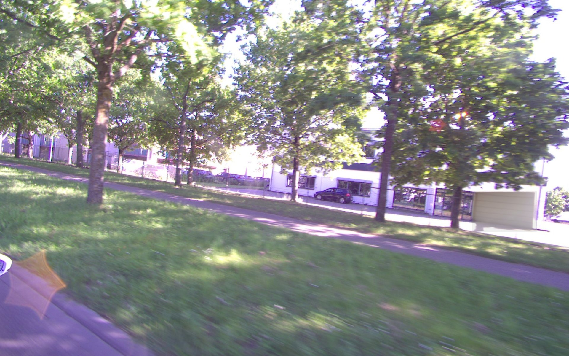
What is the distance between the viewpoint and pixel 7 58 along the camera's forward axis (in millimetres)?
12113

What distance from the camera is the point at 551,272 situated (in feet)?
22.2

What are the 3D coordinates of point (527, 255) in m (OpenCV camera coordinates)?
(6.71, 1.85, 8.11)

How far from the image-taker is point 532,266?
7.15m

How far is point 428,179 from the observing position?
1629cm

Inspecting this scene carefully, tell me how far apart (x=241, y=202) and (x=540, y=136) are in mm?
12585

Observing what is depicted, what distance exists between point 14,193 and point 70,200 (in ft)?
5.69

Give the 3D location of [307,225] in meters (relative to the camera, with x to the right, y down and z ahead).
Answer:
(0.72, 1.25, 9.57)

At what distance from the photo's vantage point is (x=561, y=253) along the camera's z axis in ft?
31.8

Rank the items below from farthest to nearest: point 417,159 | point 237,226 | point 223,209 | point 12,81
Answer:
point 12,81, point 417,159, point 223,209, point 237,226

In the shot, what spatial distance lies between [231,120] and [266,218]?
13.8m

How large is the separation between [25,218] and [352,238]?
292 inches

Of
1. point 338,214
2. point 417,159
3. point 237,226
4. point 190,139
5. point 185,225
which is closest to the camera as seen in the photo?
point 185,225

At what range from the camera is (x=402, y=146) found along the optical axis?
14.1 metres

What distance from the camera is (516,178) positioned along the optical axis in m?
10.7

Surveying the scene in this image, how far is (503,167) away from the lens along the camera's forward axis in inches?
457

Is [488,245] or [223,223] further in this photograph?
[488,245]

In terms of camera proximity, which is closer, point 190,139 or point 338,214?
point 338,214

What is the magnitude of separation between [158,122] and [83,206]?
12282mm

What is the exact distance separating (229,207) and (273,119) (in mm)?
5809

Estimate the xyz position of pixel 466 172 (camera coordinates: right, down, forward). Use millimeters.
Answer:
(6877, -494, 11119)

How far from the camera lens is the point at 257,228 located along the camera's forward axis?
7.59 m

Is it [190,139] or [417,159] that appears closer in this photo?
[417,159]
